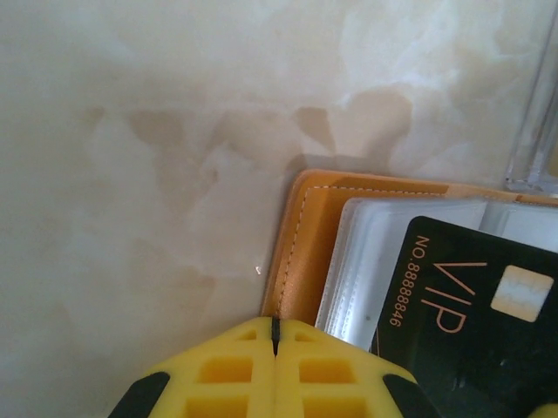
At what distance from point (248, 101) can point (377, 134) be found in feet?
0.13

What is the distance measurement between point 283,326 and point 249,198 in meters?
0.03

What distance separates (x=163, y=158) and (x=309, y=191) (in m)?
0.04

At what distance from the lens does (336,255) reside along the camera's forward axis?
88 mm

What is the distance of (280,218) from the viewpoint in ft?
0.28

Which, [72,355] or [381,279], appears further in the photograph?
[381,279]

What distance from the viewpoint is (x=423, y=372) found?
84 millimetres

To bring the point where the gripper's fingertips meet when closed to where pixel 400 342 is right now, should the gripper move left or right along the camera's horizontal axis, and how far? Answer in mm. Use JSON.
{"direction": "right", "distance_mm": 32}

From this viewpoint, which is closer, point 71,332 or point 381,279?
point 71,332

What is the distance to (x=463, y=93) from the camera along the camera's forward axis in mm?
107

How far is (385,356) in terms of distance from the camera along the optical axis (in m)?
0.09

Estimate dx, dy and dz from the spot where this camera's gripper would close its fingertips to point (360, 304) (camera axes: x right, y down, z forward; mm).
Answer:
(23, -9, 0)

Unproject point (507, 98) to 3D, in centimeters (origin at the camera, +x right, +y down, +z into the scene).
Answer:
(8.3, -4.0, 12.1)

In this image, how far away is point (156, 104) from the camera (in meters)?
0.06

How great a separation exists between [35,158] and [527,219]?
0.15 m

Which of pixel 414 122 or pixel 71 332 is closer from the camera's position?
pixel 71 332

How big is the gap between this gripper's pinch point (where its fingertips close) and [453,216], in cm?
6.6

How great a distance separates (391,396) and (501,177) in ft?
0.38

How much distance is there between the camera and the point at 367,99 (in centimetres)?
8.8

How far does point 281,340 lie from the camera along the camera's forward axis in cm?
7.7

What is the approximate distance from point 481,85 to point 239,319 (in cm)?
10.5

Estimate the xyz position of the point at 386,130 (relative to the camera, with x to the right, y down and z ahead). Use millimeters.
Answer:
(32, -23, 95)

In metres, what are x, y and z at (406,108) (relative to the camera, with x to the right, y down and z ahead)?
(0.038, -0.029, 0.096)

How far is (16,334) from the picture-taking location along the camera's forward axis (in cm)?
6.4

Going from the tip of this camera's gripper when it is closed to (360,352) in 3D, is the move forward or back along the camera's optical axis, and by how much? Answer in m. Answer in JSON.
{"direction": "back", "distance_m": 0.022}
